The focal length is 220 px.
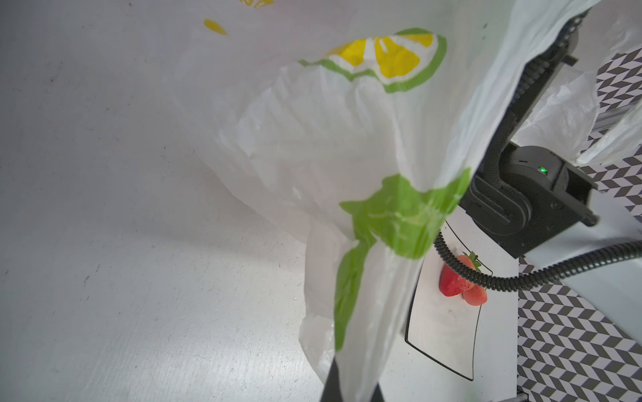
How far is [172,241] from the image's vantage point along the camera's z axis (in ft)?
0.672

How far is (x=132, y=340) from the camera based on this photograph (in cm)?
18.4

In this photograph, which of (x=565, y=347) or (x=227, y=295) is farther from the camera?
(x=565, y=347)

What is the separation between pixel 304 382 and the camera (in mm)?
265

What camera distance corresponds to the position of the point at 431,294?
0.412 metres

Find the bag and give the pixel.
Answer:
[313,139]

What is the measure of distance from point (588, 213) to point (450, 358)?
0.389 metres

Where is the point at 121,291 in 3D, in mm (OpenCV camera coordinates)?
(-176, 60, 183)

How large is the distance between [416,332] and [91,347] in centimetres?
39.4

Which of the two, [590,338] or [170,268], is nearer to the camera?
[170,268]

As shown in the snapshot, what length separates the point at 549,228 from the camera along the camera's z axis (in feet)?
0.516

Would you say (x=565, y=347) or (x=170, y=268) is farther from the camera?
(x=565, y=347)

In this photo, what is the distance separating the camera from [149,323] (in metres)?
0.191

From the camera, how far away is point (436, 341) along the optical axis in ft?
1.339

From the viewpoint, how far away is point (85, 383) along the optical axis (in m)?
0.168

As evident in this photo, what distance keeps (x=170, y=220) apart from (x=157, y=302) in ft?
0.219

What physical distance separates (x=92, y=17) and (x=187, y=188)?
0.482 feet

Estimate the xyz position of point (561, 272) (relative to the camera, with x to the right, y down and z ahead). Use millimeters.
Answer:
(154, 37, 152)
